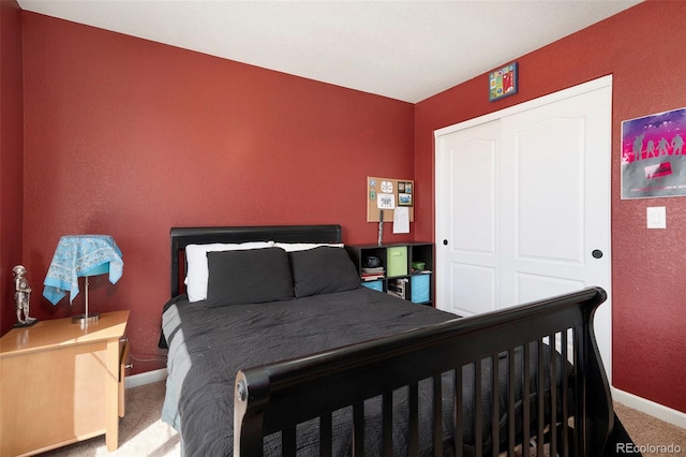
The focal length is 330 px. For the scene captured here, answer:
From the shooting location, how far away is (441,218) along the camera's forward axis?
3.49 metres

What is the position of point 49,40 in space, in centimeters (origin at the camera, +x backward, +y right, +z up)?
(-210, -186, 120)

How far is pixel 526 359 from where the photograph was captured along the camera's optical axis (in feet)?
3.51

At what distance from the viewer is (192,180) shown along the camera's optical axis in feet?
8.31

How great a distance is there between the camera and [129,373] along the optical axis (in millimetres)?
2342

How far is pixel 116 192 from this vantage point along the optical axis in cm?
228

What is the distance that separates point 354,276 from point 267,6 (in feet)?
6.28

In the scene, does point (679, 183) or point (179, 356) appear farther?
point (679, 183)

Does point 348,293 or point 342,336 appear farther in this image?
point 348,293

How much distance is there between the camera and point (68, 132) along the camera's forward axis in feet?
7.04

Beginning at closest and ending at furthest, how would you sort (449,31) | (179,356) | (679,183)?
(179,356), (679,183), (449,31)

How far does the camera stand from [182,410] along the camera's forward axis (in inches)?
44.1

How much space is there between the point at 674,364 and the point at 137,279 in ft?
11.3

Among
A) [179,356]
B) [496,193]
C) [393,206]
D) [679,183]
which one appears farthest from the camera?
[393,206]

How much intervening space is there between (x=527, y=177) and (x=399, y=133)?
144cm

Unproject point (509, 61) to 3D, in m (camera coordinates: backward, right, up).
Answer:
(-2.73, 1.38, 1.38)

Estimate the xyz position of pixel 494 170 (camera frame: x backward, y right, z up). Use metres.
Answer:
(-2.94, 1.35, 0.52)

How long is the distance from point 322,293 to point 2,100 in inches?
83.8

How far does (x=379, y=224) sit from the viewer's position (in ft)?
11.3

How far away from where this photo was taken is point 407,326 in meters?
1.67

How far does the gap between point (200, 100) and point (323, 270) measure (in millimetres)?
1622

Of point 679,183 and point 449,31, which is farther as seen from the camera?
point 449,31

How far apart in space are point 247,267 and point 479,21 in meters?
2.25
